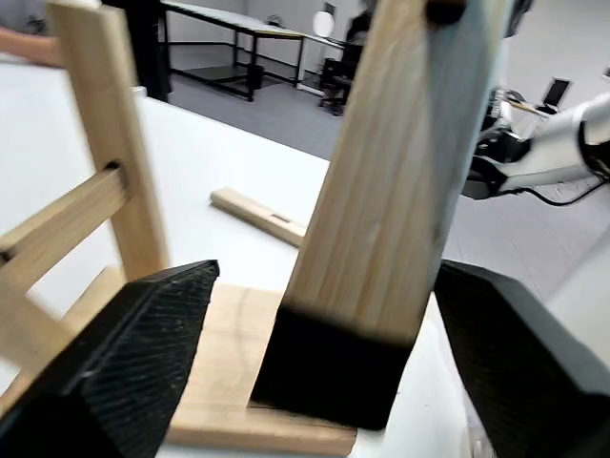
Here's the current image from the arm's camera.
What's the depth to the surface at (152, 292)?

65 mm

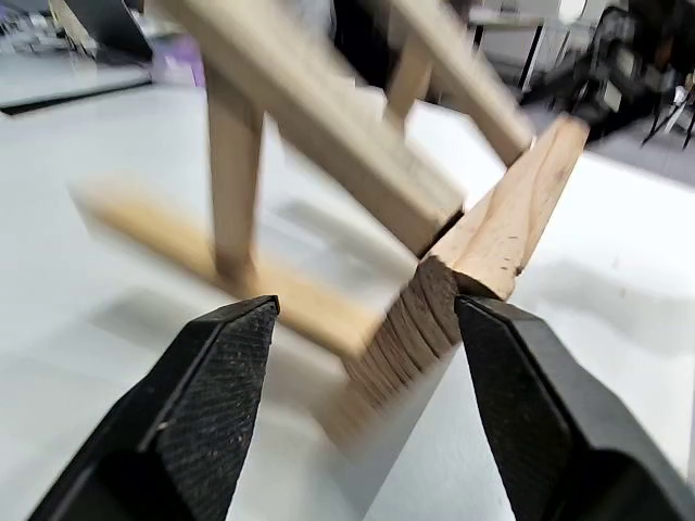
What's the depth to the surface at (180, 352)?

65 mm

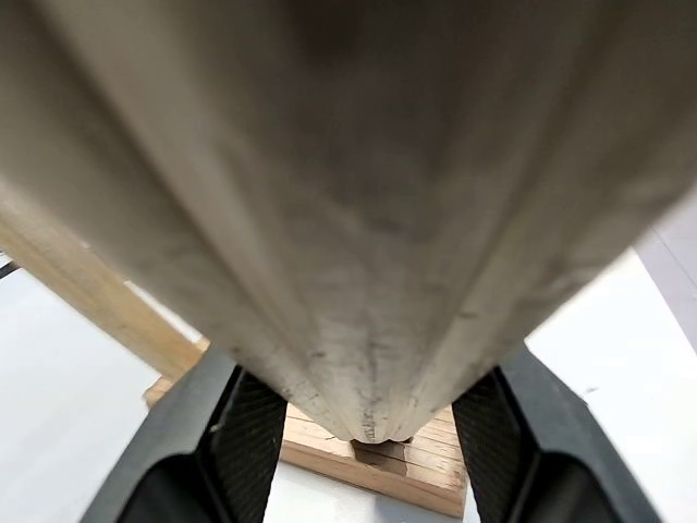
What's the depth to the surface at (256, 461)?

69 mm

